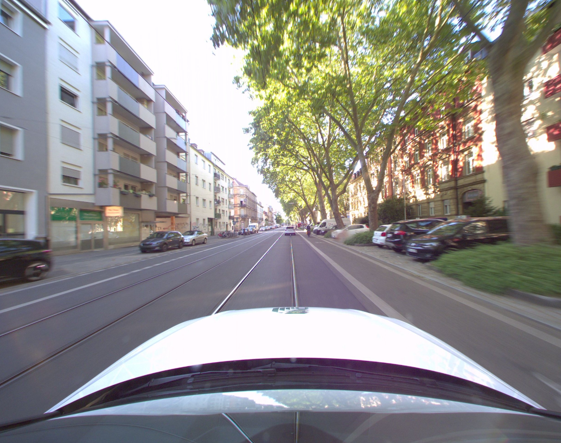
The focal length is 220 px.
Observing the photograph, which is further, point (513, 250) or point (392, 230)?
point (392, 230)

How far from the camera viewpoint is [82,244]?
1666 cm

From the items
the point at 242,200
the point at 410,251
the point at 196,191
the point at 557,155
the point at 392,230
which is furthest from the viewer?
the point at 242,200

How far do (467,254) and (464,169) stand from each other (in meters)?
20.1

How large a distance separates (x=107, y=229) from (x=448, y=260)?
23.0 meters

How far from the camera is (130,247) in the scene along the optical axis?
20.9m

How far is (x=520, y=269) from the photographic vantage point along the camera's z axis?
478 cm

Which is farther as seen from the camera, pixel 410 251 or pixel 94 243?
pixel 94 243

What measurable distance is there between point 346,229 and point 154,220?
69.2ft

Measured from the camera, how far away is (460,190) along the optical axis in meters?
21.4

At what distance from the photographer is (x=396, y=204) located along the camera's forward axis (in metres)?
28.1

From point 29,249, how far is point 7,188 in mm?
7673

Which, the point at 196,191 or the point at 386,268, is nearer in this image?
the point at 386,268

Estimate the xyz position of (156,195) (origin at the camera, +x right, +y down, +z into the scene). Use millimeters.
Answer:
(-13802, -2885, 25308)

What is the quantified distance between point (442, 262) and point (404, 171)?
2988 cm

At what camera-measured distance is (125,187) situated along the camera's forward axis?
22800mm

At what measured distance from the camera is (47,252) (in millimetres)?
8478

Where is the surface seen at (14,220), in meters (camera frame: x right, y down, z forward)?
(-15.62, -0.06, 13.59)

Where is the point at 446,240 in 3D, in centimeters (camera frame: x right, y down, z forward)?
(597, 67, 777)

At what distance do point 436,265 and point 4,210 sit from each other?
20.6 meters

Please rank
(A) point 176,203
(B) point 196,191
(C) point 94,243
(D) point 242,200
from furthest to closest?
(D) point 242,200, (B) point 196,191, (A) point 176,203, (C) point 94,243

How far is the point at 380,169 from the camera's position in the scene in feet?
50.9

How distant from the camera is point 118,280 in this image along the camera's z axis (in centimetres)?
713
